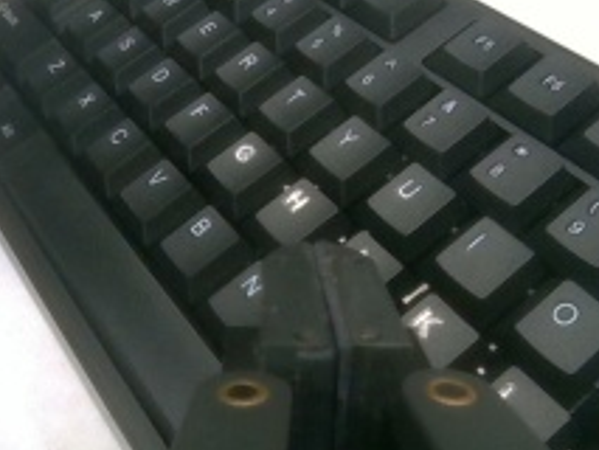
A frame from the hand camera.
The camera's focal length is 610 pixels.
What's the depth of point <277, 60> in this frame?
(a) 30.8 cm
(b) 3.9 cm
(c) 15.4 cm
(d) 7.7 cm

(c)

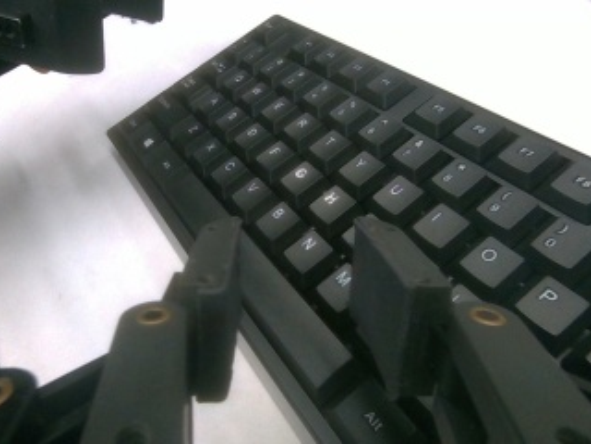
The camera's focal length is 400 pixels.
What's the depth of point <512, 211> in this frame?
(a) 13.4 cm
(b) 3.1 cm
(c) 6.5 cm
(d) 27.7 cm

(a)

